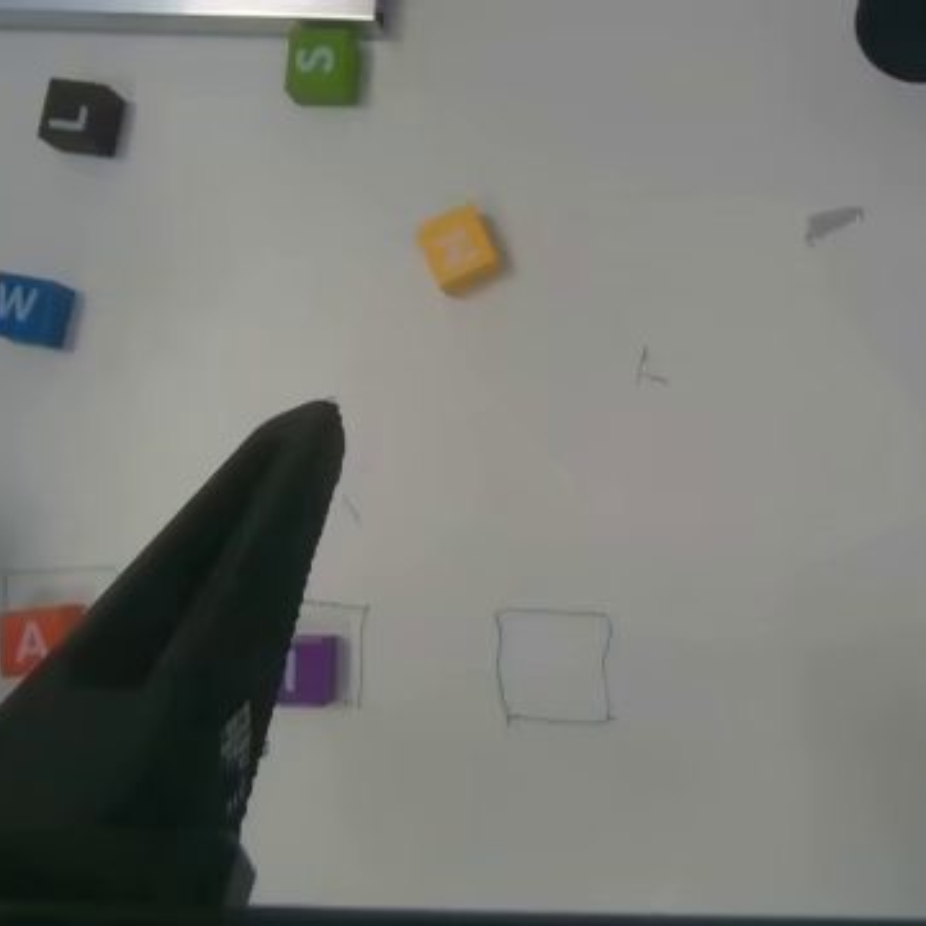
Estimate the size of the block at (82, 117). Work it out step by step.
True span ≈ 3.3 cm
Edges: (76, 153), (89, 82)
Apparent span = √((89 − 76)² + (153 − 82)²) = 72 px
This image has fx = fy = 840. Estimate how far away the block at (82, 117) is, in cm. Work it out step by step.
Distance = focal length × true span / apparent span = 840 × 3.3 / 72 = 38.5 cm
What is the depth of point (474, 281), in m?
0.38
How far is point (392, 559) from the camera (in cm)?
37.5
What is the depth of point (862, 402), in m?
0.37
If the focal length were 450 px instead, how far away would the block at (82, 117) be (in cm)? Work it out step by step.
Distance = focal length × true span / apparent span = 450 × 3.3 / 72 = 20.6 cm
